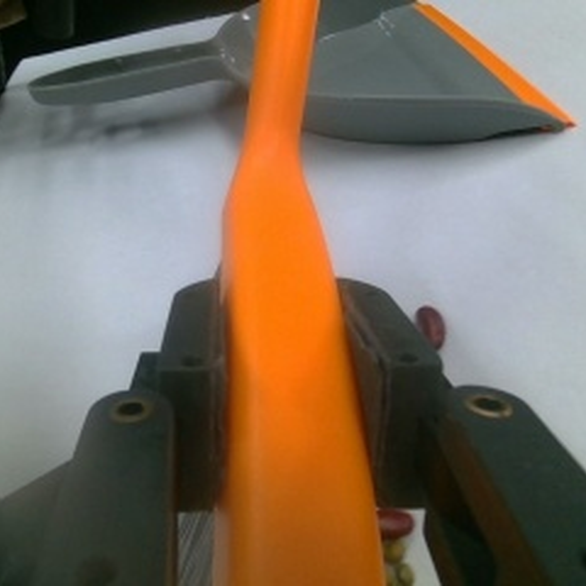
**The handle at (140, 74): how long, in mm?**
102 mm

**Please estimate how far the orange utensil at (296, 518) lies from the handle at (140, 74). Measure in mm.**
259 mm

**For this photo, is the orange utensil or the handle at (140, 74) closer to the camera?**
the orange utensil

